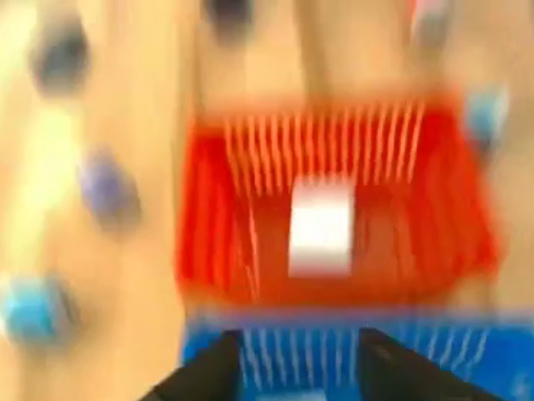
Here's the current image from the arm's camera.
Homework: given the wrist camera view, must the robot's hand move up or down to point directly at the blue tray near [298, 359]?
down
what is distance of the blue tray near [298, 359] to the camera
22.8 cm
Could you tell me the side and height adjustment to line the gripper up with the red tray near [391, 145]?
6.9 cm right, then 2.7 cm up
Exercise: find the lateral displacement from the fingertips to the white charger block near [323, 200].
2.7 cm right
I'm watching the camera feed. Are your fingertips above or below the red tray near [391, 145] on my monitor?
below
